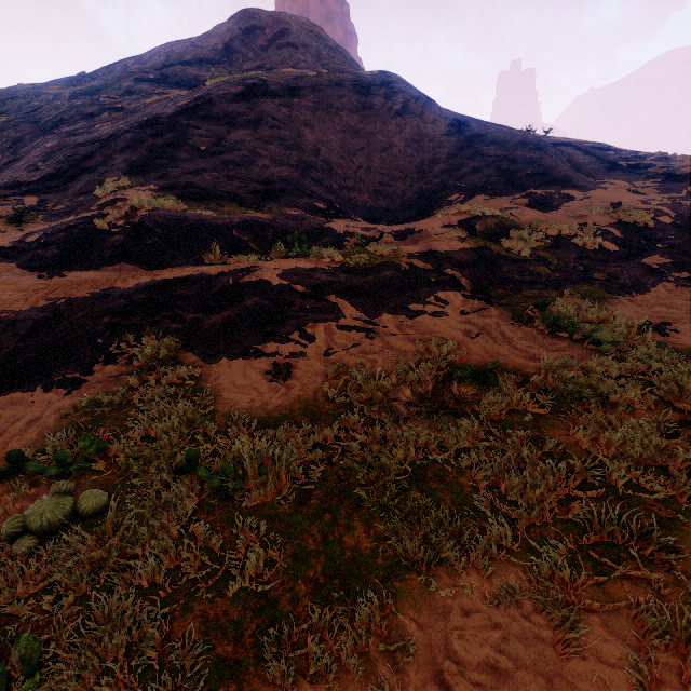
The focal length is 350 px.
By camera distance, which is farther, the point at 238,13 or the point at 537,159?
the point at 238,13

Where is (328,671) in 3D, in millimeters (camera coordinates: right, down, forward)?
(-85, 1652, 1753)

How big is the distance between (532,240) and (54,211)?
13938 millimetres

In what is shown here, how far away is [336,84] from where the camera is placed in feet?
52.4

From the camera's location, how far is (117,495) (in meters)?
3.22

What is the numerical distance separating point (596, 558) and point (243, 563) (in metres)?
2.37

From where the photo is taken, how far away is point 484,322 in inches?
259

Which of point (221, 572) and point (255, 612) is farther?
point (221, 572)

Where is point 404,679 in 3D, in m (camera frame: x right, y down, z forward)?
(0.30, 1.68, 1.74)

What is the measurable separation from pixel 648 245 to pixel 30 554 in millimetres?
14062

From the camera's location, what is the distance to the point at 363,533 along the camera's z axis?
2.61m

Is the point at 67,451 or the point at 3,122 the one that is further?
the point at 3,122

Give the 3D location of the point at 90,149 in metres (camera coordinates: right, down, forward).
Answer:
(-9.39, -7.21, 12.71)

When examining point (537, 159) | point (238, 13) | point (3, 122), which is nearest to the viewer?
point (537, 159)

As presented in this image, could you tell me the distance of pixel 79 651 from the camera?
1.90 m

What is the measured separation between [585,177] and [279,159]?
1295 cm

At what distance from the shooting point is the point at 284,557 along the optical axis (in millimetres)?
2480

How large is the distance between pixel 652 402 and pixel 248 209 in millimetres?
10239

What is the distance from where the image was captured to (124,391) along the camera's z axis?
4.70m

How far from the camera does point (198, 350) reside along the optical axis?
5570mm

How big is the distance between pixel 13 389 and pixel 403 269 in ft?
23.2

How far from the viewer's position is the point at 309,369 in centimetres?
525

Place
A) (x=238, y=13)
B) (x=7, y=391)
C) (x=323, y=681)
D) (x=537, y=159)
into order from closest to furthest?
1. (x=323, y=681)
2. (x=7, y=391)
3. (x=537, y=159)
4. (x=238, y=13)
